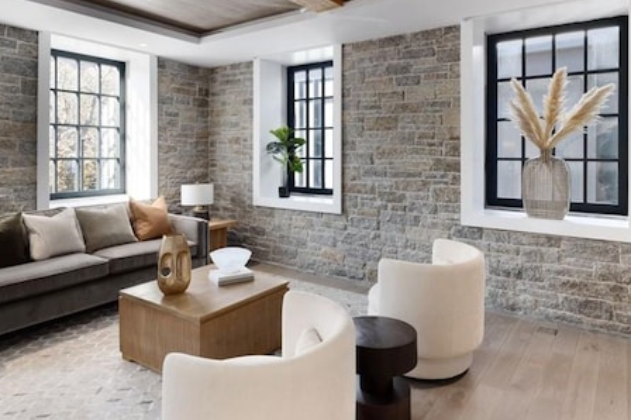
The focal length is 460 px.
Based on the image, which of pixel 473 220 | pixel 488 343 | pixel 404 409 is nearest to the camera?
pixel 404 409

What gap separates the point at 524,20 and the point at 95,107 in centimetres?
451

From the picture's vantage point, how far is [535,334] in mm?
3495

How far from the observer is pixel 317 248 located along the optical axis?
17.0 ft

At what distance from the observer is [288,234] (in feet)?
17.8

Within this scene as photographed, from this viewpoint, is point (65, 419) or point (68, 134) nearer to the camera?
point (65, 419)

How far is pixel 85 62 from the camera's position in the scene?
5068mm

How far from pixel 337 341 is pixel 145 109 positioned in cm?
466

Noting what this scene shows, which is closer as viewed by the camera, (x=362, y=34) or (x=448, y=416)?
(x=448, y=416)

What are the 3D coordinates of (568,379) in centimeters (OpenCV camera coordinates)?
(151, 101, 279)

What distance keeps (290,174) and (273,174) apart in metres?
0.22

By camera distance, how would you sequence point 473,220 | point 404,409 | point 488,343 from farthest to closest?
point 473,220, point 488,343, point 404,409

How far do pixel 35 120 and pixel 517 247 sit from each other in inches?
179

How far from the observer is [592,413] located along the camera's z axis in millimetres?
2413

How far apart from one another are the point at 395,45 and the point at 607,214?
2.39 m

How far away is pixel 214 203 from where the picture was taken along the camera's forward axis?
20.1 ft

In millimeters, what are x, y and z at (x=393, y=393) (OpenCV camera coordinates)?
(376, 885, 2227)

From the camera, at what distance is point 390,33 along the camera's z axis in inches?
171

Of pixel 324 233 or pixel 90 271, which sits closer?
pixel 90 271

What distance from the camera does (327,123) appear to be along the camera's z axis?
548 centimetres

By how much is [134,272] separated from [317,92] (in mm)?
3043

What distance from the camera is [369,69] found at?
462cm

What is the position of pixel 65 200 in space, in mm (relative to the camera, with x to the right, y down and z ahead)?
(-2674, -100, 4836)
